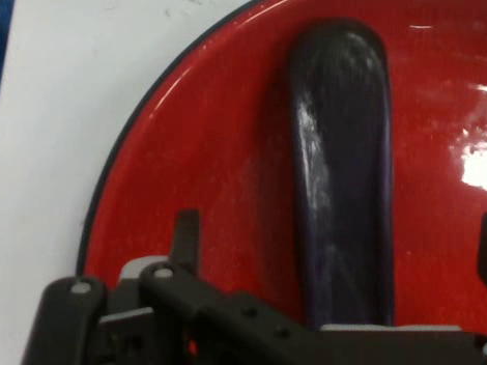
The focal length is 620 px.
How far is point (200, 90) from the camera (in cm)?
25.1
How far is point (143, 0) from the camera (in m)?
0.28
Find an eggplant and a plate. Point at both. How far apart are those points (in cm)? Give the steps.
Eggplant: at (341, 138), depth ≈ 22.9 cm
Plate: at (202, 138), depth ≈ 25.3 cm
Offset in the image plane ≈ 5.2 cm
Depth offset = 25.3 - 22.9 = 2.4 cm
Total distance = √(offset in the image plane² + depth offset²) = √(5.2² + 2.4²) = 5.7 cm
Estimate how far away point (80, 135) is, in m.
0.27
